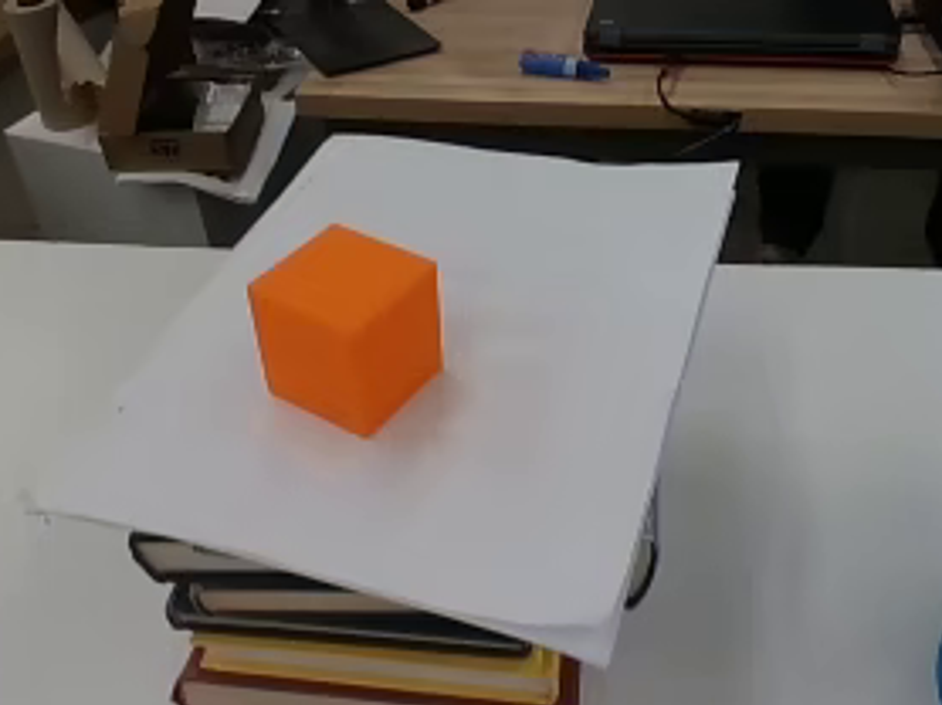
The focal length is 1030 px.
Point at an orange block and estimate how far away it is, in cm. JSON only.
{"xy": [343, 313], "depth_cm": 35.5}
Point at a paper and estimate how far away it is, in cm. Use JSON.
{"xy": [489, 510], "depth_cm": 34.8}
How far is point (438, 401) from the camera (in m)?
0.391
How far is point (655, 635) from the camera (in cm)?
50.8
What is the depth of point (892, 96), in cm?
114.4
